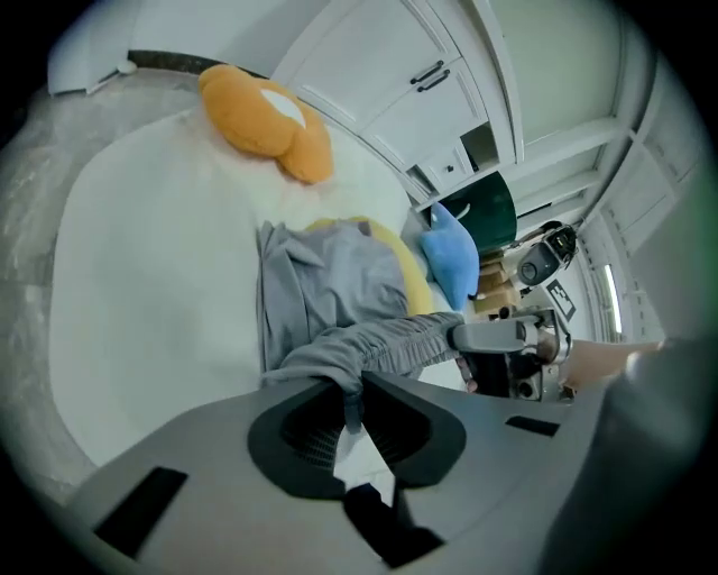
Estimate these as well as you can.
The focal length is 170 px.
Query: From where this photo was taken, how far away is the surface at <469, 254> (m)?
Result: About 0.456 m from the camera.
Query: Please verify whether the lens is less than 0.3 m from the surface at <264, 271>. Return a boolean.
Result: true
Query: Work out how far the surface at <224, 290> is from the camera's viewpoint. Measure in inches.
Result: Looks like 5.4 in.
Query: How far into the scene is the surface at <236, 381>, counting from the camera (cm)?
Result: Close to 12.0 cm.
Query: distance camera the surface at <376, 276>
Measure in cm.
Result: 22.8 cm, roughly.
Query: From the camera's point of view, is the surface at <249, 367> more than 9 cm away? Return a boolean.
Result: true
